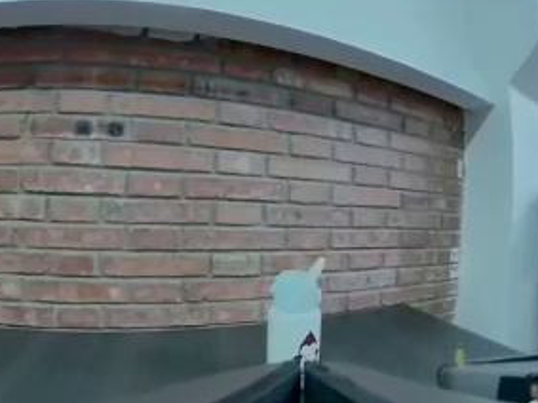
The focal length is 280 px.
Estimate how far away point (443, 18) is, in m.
0.709
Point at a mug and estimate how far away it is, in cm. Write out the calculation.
Position in the image: (295, 324)
Edges: (269, 309), (320, 311)
Apparent size = √((320 - 269)² + (311 - 309)²) = 51 px
Physical size ≈ 7.7 cm
Depth = focal length × physical size / apparent size = 280 × 7.7 / 51 = 42.3 cm
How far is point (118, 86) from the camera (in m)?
0.524
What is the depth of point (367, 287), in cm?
79.1
